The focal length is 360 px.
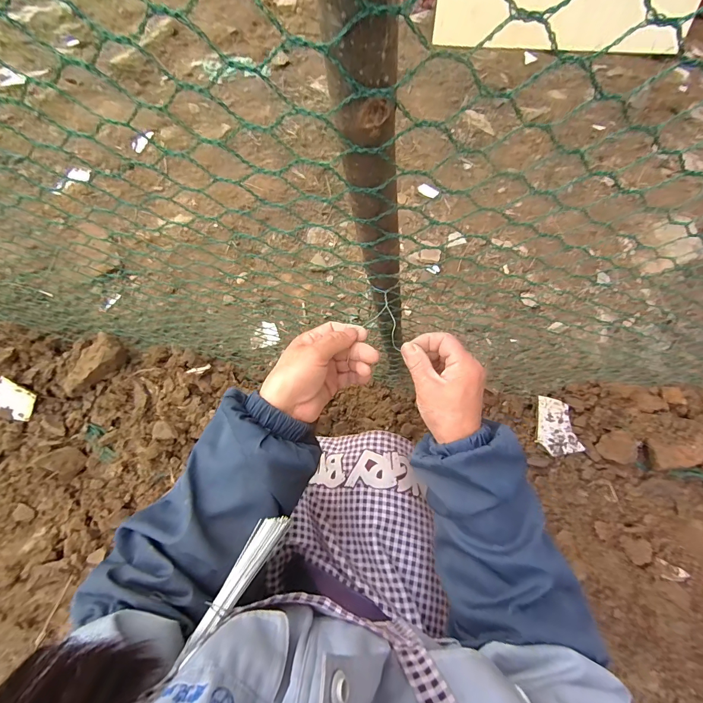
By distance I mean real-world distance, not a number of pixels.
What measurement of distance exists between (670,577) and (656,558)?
3.1cm

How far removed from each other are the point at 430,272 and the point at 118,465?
29.48 inches

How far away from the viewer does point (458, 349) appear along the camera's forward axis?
0.331 metres

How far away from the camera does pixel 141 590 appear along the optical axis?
0.268 meters

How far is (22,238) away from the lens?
0.828 meters

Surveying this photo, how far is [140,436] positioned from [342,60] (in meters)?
0.690

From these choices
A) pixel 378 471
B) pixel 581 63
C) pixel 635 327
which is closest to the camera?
pixel 378 471

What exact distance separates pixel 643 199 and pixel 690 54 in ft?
2.722

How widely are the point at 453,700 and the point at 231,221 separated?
0.921 meters

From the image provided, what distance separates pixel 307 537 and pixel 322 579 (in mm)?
56

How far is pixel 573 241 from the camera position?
88.8 cm

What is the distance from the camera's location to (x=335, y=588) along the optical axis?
1.202ft

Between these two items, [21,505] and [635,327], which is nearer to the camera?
[21,505]

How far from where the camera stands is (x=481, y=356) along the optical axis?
777mm

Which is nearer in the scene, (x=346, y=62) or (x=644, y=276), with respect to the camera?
(x=346, y=62)

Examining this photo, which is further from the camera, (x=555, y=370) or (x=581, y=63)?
(x=581, y=63)

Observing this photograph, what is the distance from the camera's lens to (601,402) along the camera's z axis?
27.12 inches

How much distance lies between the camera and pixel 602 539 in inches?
25.70

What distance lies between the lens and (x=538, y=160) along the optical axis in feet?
3.245

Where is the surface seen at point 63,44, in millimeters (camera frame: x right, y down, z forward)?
(-918, -978, 1132)

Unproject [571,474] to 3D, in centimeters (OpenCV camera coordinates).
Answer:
(42.0, 23.5, 67.9)

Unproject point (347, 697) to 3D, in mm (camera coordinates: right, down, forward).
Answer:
(-2, 155, 159)

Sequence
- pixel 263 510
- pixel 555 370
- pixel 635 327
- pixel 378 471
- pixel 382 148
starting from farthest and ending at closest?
1. pixel 635 327
2. pixel 555 370
3. pixel 378 471
4. pixel 263 510
5. pixel 382 148
